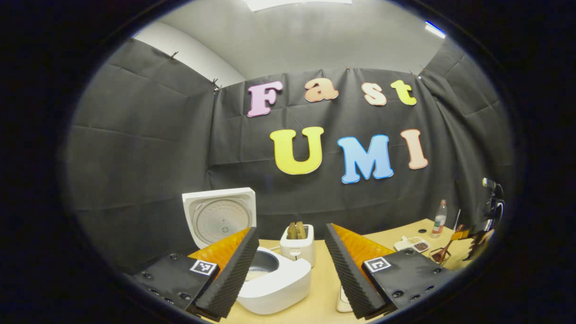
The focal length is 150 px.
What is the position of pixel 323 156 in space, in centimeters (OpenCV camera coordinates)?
(22.0, -3.6, 90.6)

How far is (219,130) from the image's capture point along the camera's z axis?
3.665 feet

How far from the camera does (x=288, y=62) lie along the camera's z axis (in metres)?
2.228

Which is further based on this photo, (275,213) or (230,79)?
(230,79)

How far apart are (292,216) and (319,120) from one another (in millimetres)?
728

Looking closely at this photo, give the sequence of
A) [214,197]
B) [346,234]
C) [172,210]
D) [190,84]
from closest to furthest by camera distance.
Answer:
1. [346,234]
2. [214,197]
3. [172,210]
4. [190,84]

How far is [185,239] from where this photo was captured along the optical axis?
689 mm

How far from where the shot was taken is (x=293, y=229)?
630mm

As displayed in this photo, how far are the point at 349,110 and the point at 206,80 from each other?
1.319 m

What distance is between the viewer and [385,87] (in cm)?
86.9

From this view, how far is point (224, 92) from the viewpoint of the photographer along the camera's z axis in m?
1.202

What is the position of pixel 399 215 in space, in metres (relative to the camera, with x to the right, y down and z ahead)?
(0.733, 0.398, 0.722)

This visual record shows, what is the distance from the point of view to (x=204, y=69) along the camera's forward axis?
1.620m

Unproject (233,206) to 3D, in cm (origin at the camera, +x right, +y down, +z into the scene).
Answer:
(-18.5, 17.0, 46.5)

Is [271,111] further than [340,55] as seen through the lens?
No

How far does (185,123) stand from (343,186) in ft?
3.901

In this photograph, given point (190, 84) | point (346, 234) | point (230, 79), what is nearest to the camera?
point (346, 234)

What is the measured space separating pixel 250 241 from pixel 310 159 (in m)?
0.811

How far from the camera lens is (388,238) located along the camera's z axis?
1.943 feet

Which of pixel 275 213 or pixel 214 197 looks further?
pixel 275 213

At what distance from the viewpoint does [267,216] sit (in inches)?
36.12

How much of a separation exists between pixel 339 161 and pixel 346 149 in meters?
0.093

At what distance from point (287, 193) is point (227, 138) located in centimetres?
65.3
